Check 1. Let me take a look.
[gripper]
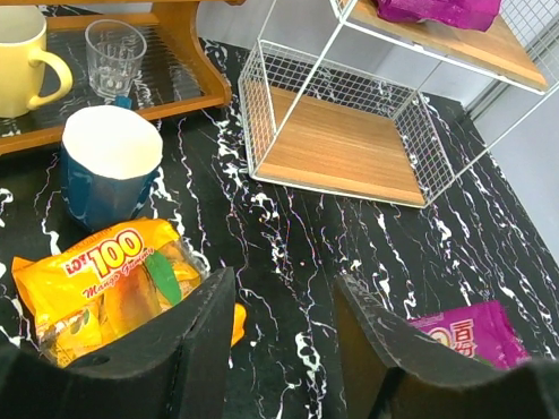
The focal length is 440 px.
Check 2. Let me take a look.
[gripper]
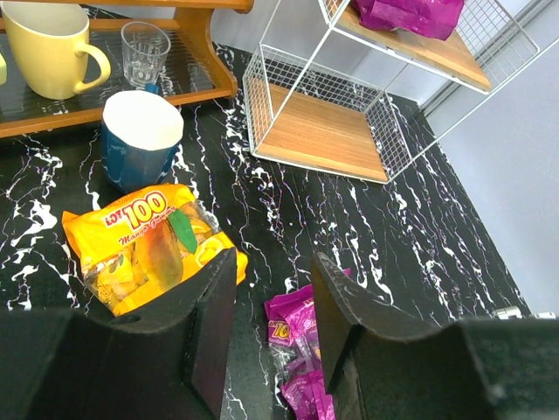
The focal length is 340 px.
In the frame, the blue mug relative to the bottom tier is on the left.
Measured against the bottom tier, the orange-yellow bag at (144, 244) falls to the left in the image.
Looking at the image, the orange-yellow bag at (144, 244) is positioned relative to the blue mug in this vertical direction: down.
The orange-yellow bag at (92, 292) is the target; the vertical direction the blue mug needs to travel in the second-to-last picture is down.
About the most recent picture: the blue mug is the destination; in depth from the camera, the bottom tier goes closer
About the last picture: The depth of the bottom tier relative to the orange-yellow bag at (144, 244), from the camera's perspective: farther.
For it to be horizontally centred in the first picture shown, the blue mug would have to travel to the right.
